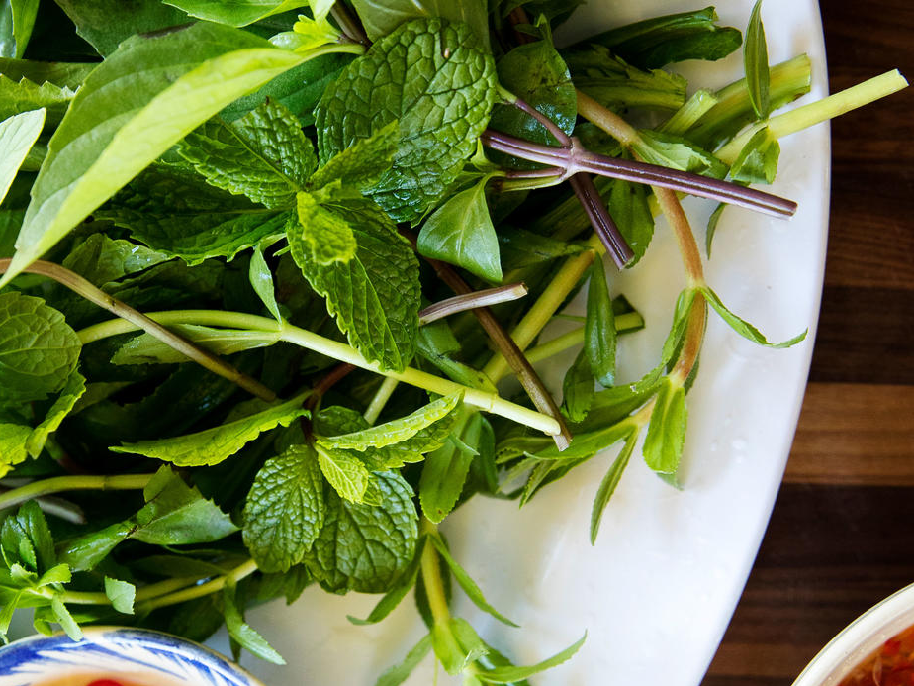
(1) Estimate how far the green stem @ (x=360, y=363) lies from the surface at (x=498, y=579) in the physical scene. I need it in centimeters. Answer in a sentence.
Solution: The real-world distance between the surface at (x=498, y=579) and the green stem @ (x=360, y=363) is approximately 7.0 centimetres.
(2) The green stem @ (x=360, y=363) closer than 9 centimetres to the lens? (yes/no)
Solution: no
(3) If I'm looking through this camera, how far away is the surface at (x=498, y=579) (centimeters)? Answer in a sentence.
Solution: By my estimate, the surface at (x=498, y=579) is 27.7 centimetres from the camera.
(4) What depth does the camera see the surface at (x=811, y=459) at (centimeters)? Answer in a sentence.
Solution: The camera's distance to the surface at (x=811, y=459) comes out to 28.9 centimetres.
